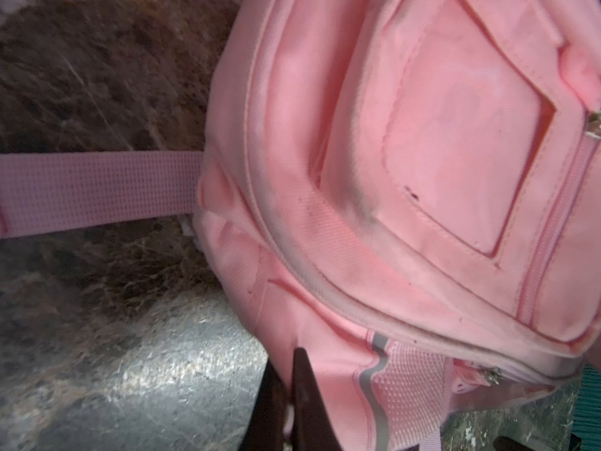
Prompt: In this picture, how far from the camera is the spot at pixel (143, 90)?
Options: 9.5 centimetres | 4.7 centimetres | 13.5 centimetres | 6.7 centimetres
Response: 9.5 centimetres

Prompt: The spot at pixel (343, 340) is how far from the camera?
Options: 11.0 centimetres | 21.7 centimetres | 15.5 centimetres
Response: 11.0 centimetres

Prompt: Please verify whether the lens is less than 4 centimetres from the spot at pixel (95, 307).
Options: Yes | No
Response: No

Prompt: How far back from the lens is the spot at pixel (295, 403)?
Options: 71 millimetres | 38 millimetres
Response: 71 millimetres

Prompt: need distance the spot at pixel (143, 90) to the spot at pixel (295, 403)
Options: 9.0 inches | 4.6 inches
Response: 4.6 inches

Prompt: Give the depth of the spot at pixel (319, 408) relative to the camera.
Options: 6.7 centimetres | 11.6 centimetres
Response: 6.7 centimetres

